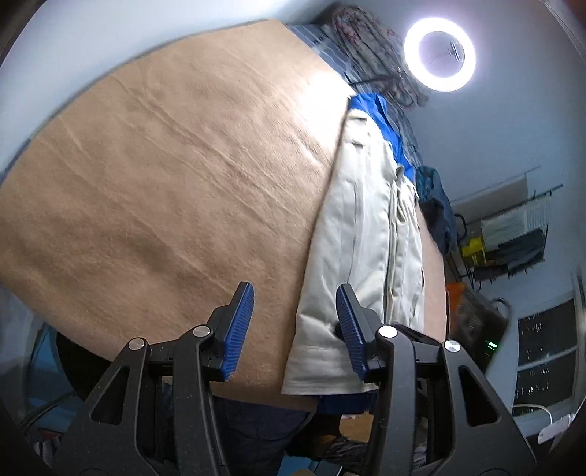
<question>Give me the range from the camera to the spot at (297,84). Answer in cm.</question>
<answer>The spot at (297,84) sits about 35.7cm away.</answer>
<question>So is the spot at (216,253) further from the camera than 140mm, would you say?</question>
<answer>Yes</answer>
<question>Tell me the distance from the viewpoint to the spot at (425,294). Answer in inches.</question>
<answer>The camera is 19.6in from the spot at (425,294).</answer>
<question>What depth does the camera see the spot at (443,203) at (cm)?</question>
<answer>Its depth is about 68.0cm.</answer>
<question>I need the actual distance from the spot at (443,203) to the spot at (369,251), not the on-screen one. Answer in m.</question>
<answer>Around 0.580m, point to point.</answer>
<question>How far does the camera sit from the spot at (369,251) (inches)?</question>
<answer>12.3in, roughly.</answer>
